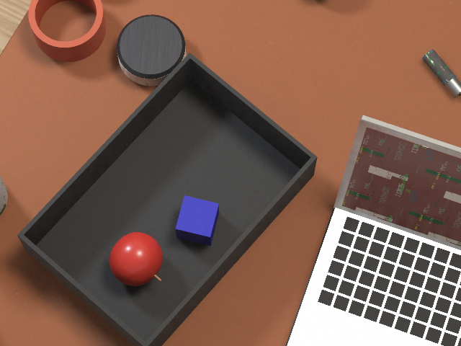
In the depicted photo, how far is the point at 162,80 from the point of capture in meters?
1.77

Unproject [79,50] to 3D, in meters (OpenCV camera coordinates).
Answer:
(-0.186, -0.151, 1.772)

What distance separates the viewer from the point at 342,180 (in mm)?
1684

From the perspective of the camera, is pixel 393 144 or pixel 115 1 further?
pixel 115 1

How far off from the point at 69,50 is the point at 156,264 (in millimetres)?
294

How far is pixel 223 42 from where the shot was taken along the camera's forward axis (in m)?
1.81

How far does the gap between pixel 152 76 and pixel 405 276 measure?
0.39m

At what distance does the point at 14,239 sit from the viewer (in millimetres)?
1734

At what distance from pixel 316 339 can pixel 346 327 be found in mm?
38

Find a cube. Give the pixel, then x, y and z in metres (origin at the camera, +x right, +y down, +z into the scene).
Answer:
(197, 220), at (-0.039, 0.056, 1.694)

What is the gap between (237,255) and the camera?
1.70 meters

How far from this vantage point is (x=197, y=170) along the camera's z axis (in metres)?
1.76

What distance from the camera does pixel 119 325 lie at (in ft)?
5.34

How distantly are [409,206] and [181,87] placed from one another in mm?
322

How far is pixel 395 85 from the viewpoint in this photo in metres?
1.79

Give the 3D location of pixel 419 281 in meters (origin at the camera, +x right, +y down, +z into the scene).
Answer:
(0.224, 0.129, 1.706)

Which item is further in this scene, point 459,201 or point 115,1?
point 115,1
